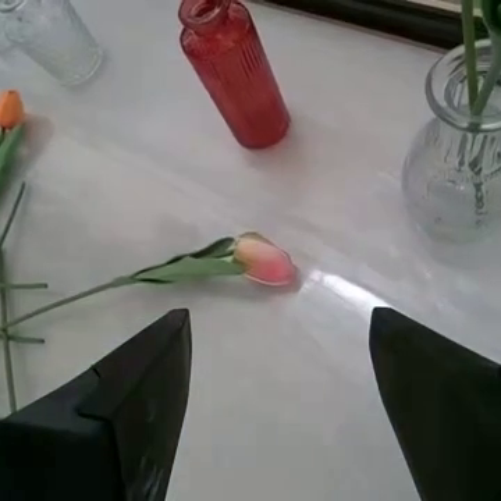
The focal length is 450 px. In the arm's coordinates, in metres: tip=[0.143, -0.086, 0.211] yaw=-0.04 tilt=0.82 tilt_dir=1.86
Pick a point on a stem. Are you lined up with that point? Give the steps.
Stem: pixel (0, 262)
Spot straight below the gripper: (366, 402)
Offset right in the picture ≈ -0.339 m
Offset up in the picture ≈ 0.141 m
Picture right, in the arm's axes = (cos(yaw), sin(yaw)) = (cos(-0.04), sin(-0.04)) = (0.999, -0.040)
Picture up, in the arm's axes = (-sin(yaw), cos(yaw)) = (0.040, 0.999)
Move = offset right × picture right + offset up × picture up = -0.339 × (0.999, -0.040) + 0.141 × (0.040, 0.999) = (-0.333, 0.154) m
Target = tip + move = (0.143, -0.086) + (-0.333, 0.154) = (-0.190, 0.068) m
Distance to move = √((-0.333)² + 0.154²) = 0.367 m
Lined up (within 0.02 m)? 0.367 ≥ 0.02, so no
